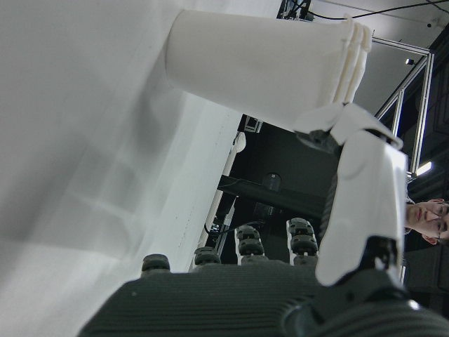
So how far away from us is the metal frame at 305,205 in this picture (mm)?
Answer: 705 mm.
